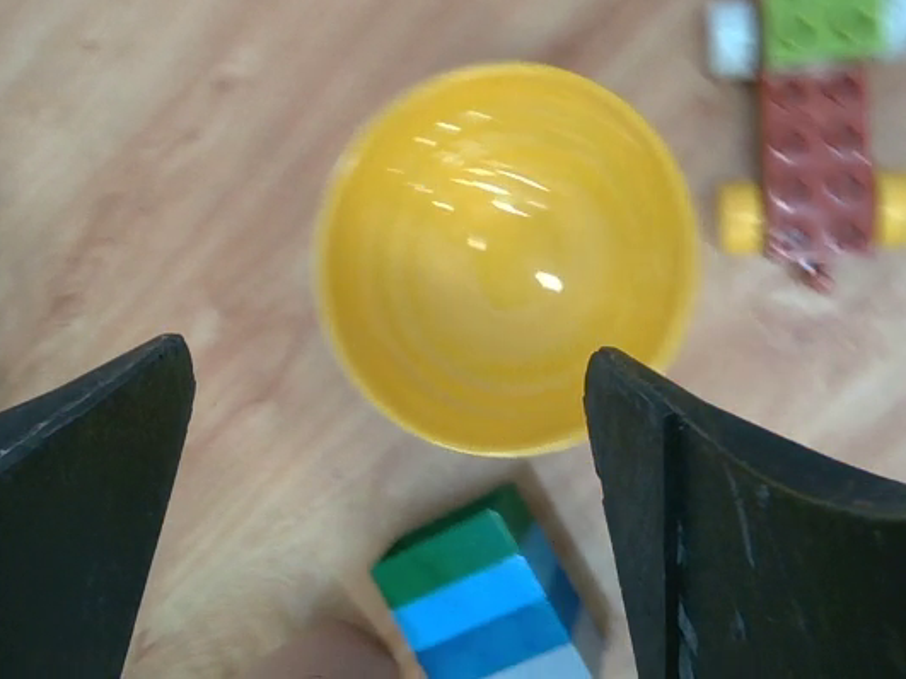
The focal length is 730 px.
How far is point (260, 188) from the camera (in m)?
0.345
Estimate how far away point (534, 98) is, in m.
0.236
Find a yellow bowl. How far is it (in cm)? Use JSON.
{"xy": [509, 226], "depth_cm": 24.8}
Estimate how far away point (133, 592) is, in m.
0.120
